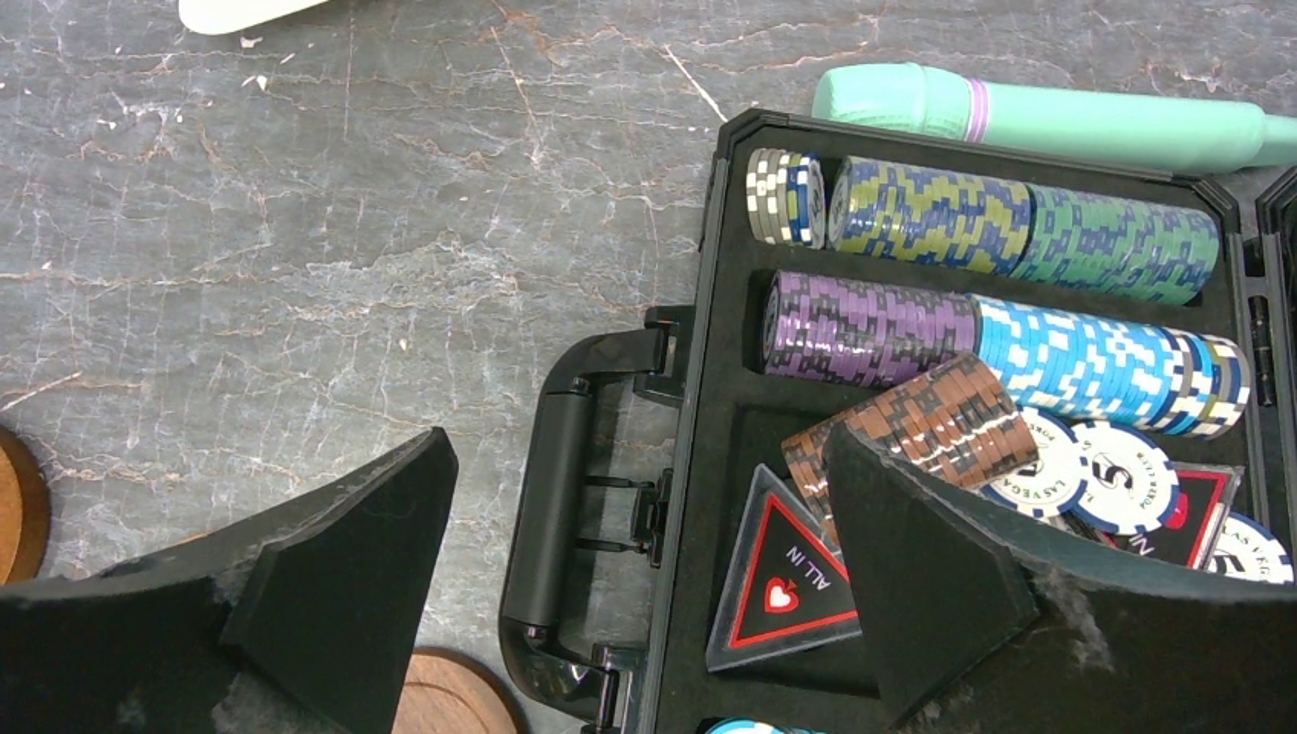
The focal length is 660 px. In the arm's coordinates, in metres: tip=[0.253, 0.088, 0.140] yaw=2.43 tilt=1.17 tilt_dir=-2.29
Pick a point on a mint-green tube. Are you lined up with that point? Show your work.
Mint-green tube: at (1186, 136)
Where the gripper would land if lowered straight down: (636, 488)
Gap right in the picture ≈ 0.248 m
Gap up in the picture ≈ 0.156 m
Picture right, in the arm's axes = (cos(yaw), sin(yaw)) = (cos(2.43), sin(2.43)) = (-0.757, 0.653)
Picture up, in the arm's axes = (-sin(yaw), cos(yaw)) = (-0.653, -0.757)
Move = gap right × picture right + gap up × picture up = 0.248 × (-0.757, 0.653) + 0.156 × (-0.653, -0.757) = (-0.290, 0.044) m
New position = tip + move = (0.253, 0.088) + (-0.290, 0.044) = (-0.037, 0.132) m
Length of the move = √((-0.290)² + 0.044²) = 0.293 m
Lined up (within 0.02 m)? 0.293 ≥ 0.02, so no
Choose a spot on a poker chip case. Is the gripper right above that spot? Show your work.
Poker chip case: at (637, 688)
Where the gripper would land if lowered straight down: (636, 488)
Gap right in the picture ≈ 0.001 m
Gap up in the picture ≈ -0.065 m
Picture right, in the arm's axes = (cos(yaw), sin(yaw)) = (cos(2.43), sin(2.43)) = (-0.757, 0.653)
Picture up, in the arm's axes = (-sin(yaw), cos(yaw)) = (-0.653, -0.757)
Move = gap right × picture right + gap up × picture up = 0.001 × (-0.757, 0.653) + (-0.065) × (-0.653, -0.757) = (0.042, 0.050) m
New position = tip + move = (0.253, 0.088) + (0.042, 0.050) = (0.295, 0.138) m
Length of the move = √(0.042² + 0.050²) = 0.065 m
Lined up (within 0.02 m)? 0.065 ≥ 0.02, so no
